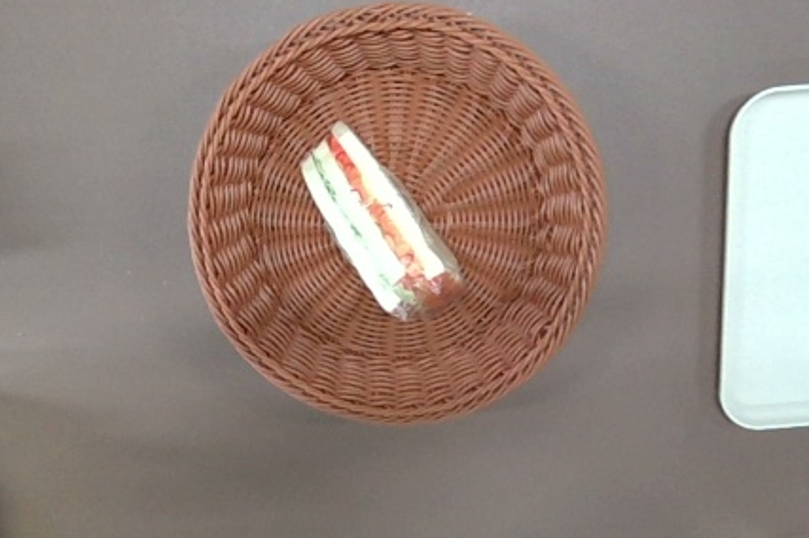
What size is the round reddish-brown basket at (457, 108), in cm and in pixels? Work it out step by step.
Actual size ≈ 29.0 cm
Opposite edges: (396, 4), (396, 421)
Size in the image = 421 − 4 = 417 px
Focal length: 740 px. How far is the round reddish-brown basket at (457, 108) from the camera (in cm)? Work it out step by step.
Distance = focal length × actual size ÷ size in the image = 740 × 29.0 ÷ 417 = 51.5 cm
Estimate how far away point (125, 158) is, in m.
0.559
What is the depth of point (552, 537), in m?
0.637
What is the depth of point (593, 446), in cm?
61.3
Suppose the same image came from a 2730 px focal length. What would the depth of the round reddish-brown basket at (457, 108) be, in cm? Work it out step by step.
Distance = focal length × actual size ÷ size in the image = 2730 × 29.0 ÷ 417 = 189.9 cm
